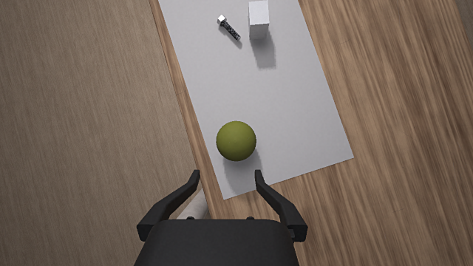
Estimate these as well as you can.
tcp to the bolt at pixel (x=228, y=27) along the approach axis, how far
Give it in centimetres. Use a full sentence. Only counting the approach direction, the bolt at pixel (x=228, y=27) is forward of the fingertip plane by 23.9 centimetres.
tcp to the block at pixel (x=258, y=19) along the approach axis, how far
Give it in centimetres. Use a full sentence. Only counting the approach direction, the block at pixel (x=258, y=19) is forward of the fingertip plane by 20.3 centimetres.
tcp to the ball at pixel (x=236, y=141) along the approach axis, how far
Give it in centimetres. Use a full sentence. Only counting the approach direction, the ball at pixel (x=236, y=141) is forward of the fingertip plane by 10.4 centimetres.
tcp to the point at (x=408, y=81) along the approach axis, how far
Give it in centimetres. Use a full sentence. Only counting the approach direction, the point at (x=408, y=81) is forward of the fingertip plane by 19.9 centimetres.
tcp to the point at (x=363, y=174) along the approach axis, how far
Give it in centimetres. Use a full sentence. Only counting the approach direction, the point at (x=363, y=174) is forward of the fingertip plane by 13.3 centimetres.
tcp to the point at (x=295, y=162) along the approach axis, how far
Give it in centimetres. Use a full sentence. Only counting the approach direction, the point at (x=295, y=162) is forward of the fingertip plane by 14.4 centimetres.
